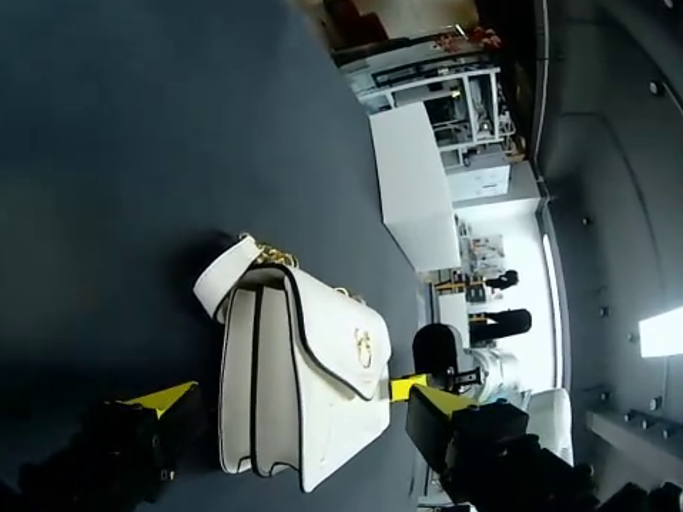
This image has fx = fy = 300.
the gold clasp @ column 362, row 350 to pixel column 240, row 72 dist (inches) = 11.2
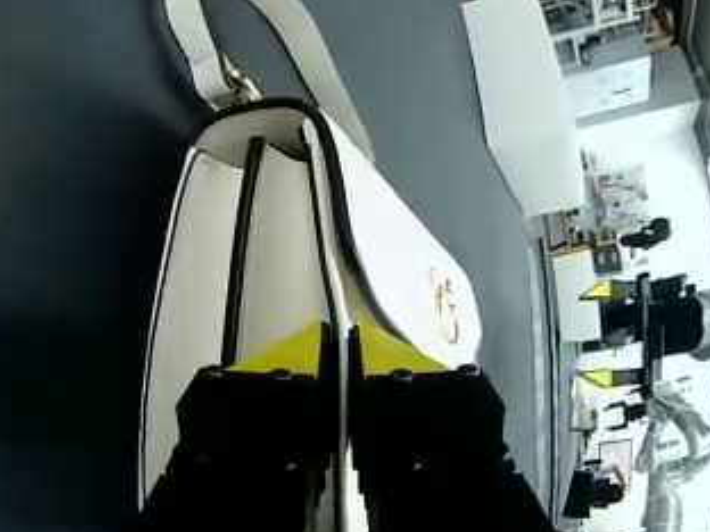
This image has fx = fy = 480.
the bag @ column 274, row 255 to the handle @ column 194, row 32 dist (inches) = 3.7
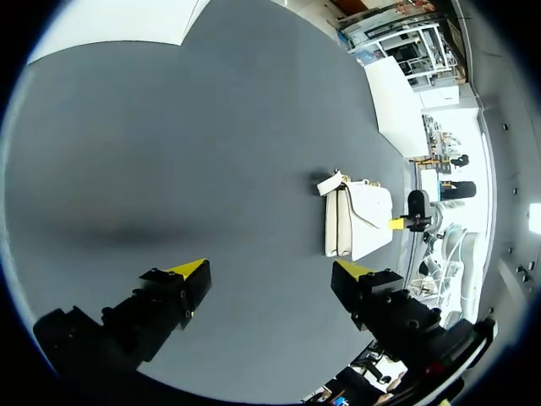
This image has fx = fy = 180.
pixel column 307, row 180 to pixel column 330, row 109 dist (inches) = 7.2
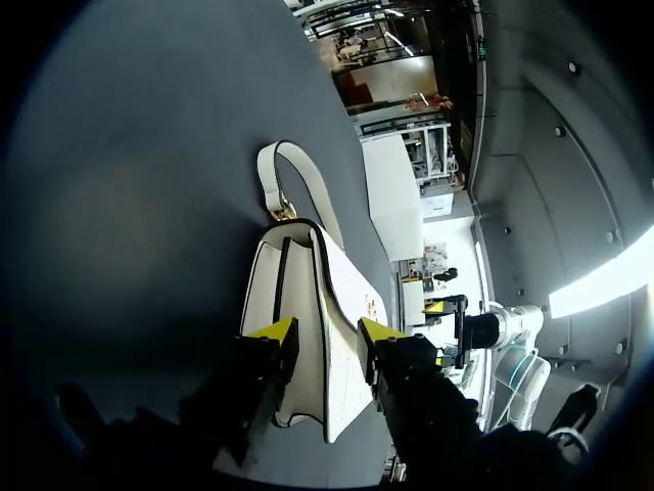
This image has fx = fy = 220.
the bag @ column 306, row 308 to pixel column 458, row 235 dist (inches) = 226.6
